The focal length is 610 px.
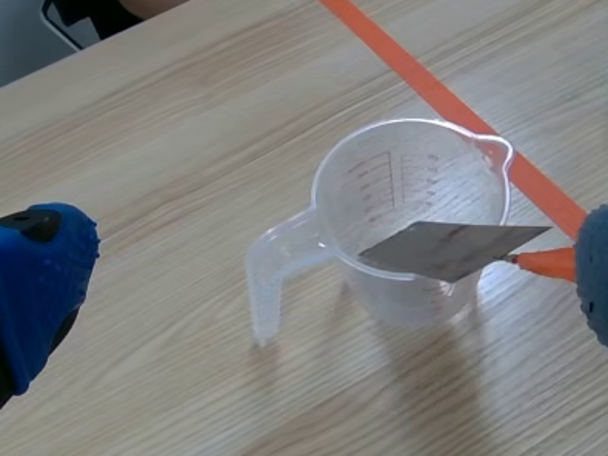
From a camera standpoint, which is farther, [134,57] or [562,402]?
[134,57]

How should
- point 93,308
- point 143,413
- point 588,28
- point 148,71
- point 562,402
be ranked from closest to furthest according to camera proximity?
point 562,402 → point 143,413 → point 93,308 → point 588,28 → point 148,71

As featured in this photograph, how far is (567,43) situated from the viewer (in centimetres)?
45.2

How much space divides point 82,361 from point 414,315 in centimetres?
19.8

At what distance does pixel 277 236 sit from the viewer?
0.965ft

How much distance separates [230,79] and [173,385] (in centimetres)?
25.5

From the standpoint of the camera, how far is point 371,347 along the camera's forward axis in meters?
0.340

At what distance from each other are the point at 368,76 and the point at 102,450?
0.316 metres

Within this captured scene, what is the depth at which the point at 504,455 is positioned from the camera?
11.79 inches

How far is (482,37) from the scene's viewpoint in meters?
0.469

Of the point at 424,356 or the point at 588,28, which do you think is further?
the point at 588,28

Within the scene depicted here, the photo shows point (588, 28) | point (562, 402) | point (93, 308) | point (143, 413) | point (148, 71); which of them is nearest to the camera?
point (562, 402)

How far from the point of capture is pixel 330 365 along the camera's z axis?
33.8 centimetres

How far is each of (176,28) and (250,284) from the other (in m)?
0.300

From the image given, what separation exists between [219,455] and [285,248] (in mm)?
115

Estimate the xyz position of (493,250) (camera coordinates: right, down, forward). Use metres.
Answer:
(0.073, 0.008, 0.236)

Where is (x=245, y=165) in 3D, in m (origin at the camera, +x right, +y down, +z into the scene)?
(-0.042, -0.045, 0.432)

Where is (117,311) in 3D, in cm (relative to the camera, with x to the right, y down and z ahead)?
(-11.7, 5.3, 37.9)

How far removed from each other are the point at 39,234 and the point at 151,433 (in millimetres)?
264

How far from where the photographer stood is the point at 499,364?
325 millimetres

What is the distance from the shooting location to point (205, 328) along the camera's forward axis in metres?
0.363

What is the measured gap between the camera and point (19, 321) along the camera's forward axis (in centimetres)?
9.2

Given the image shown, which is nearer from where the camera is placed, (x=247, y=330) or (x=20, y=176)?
(x=247, y=330)
